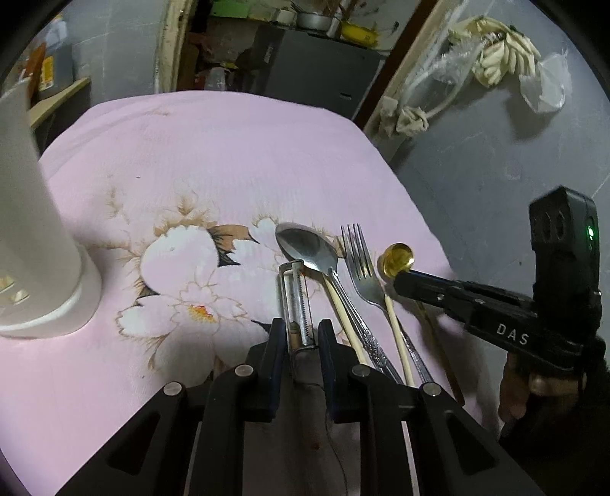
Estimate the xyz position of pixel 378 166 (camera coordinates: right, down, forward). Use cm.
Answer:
(10.6, -13.6, 29.0)

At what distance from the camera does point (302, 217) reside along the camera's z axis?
186 mm

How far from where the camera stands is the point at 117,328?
100mm

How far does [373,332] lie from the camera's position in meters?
0.150

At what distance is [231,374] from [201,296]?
0.065 metres

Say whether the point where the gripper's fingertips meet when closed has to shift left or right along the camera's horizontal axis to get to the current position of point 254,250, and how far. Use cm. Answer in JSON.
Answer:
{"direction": "left", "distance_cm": 3.1}

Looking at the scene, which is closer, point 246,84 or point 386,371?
point 386,371

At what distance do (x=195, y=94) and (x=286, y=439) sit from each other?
380 millimetres

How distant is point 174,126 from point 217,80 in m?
1.369

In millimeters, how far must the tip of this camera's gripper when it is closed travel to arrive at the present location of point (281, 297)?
24

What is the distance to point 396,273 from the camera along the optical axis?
17.2 cm

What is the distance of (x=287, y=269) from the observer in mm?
147

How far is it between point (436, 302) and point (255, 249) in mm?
128

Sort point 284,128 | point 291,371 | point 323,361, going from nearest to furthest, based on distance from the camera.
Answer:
point 323,361, point 291,371, point 284,128

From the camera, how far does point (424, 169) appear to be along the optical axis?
0.688m

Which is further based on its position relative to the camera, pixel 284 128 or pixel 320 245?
pixel 284 128

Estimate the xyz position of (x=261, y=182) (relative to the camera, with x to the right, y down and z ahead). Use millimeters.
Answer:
(-34, -71, 190)

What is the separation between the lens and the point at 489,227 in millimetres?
490

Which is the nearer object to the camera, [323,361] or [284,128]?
[323,361]

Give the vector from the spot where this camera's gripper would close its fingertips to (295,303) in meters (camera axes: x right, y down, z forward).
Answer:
(-0.003, -0.013, 0.003)

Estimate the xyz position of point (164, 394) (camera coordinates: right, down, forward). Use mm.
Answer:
(-46, 43, 60)

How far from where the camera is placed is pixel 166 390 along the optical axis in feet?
0.204

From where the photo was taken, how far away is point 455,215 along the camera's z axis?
600 mm

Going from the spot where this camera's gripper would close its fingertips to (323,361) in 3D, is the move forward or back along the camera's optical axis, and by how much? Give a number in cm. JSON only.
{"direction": "back", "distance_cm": 4.1}

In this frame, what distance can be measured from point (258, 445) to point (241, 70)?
1669 mm

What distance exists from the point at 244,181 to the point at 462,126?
28.52 inches

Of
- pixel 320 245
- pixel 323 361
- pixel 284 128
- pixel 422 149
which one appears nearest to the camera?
pixel 323 361
